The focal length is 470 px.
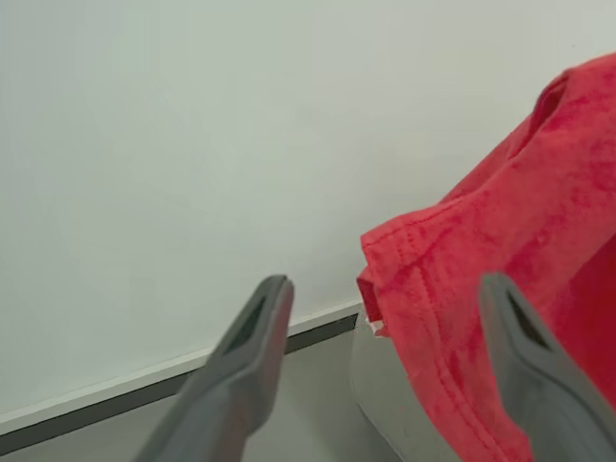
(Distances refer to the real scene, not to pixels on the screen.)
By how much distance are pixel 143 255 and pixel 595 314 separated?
0.589 m

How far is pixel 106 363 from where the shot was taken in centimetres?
69.8

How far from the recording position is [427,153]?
82.2 centimetres

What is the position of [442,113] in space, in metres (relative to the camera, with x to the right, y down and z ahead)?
(0.234, -0.204, 0.792)

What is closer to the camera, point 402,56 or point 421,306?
point 421,306

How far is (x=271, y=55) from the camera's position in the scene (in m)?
0.612

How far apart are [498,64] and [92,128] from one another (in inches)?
25.76

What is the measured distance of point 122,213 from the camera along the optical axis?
2.013 feet

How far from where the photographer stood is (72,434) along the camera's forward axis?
2.322 ft

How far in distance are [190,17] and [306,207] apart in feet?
1.017

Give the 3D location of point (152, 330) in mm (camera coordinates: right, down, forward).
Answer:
(-225, 146, 710)

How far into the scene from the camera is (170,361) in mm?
751

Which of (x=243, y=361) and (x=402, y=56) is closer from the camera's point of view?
(x=243, y=361)

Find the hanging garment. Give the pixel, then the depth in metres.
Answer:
[573,271], 0.143 metres

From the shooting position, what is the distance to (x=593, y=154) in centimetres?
14.2

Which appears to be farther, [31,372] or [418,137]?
[418,137]

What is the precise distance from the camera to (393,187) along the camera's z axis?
82.0 cm

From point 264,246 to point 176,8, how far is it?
34.3 cm
